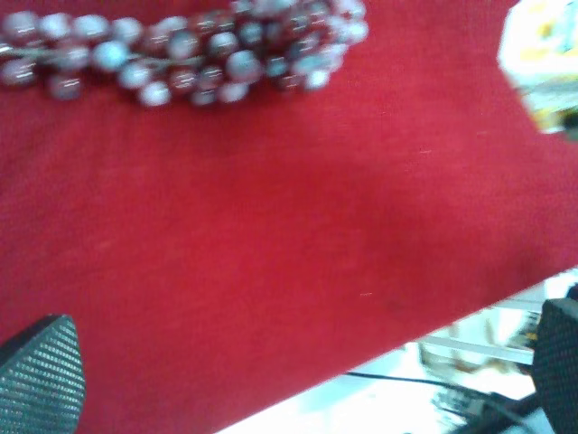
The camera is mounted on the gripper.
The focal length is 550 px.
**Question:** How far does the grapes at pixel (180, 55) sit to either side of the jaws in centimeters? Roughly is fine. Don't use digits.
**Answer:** Left by seven centimetres

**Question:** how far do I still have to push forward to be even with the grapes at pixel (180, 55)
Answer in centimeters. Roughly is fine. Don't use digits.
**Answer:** Twenty-eight centimetres

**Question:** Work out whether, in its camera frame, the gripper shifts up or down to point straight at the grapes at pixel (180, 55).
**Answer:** Up

